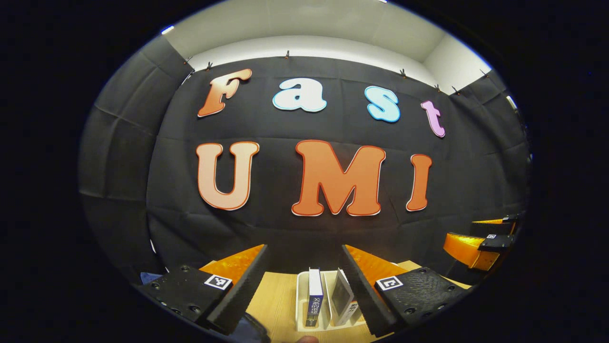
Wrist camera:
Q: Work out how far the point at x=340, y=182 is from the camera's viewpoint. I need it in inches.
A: around 22.6 inches
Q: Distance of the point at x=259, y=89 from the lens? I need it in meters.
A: around 0.606 meters
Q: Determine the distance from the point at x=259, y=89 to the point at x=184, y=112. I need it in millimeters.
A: around 464 millimeters
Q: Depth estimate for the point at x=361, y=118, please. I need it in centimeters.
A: around 60.4 centimeters
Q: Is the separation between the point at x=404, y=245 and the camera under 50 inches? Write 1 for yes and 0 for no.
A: 1
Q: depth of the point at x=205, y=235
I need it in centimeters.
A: around 58.5 centimeters
